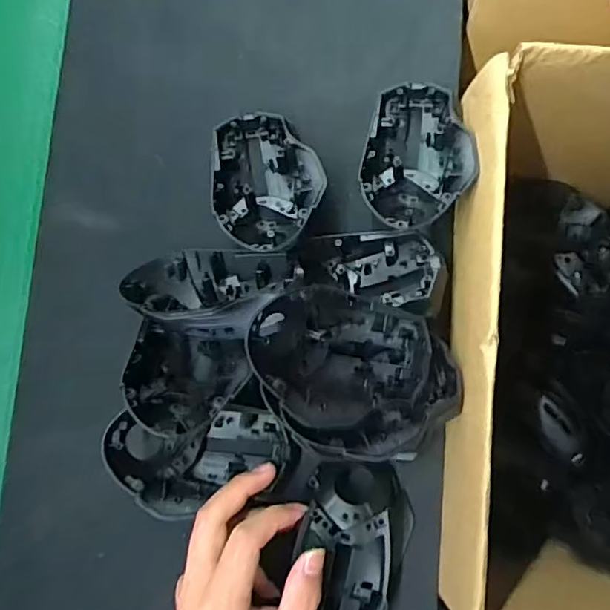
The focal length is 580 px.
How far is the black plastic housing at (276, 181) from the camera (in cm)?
40.1
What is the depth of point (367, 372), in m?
0.322
